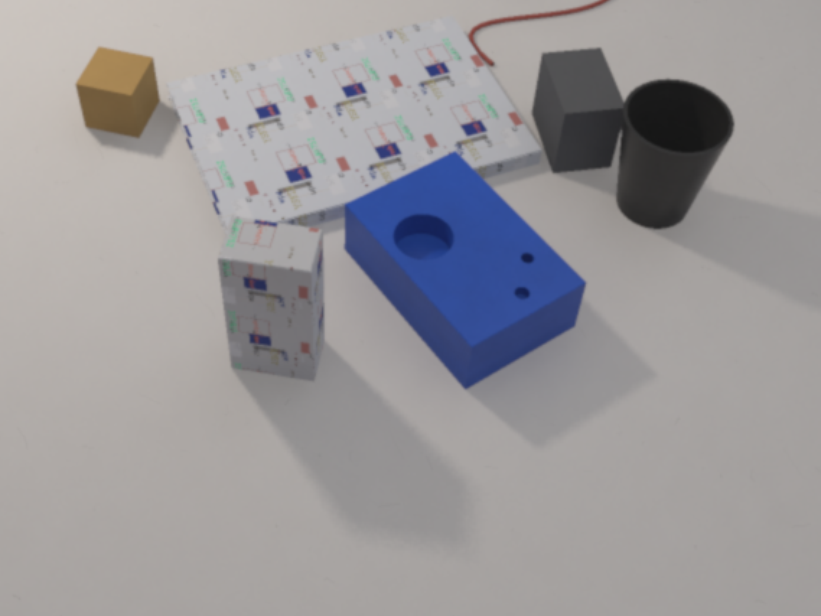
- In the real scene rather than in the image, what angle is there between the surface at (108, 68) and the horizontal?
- About 0 degrees
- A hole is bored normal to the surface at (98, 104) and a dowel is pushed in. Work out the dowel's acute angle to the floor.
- About 0 degrees
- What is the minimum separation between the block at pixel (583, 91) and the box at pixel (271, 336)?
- About 9 in
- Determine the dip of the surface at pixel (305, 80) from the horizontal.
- About 0 degrees
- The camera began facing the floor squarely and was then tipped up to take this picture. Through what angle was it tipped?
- About 37 degrees
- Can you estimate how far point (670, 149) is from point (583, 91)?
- About 3 in
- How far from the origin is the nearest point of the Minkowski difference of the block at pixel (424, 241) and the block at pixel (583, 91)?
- About 3 in
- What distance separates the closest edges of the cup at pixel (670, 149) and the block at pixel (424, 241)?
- About 4 in
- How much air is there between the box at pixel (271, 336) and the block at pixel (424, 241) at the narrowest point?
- About 2 in
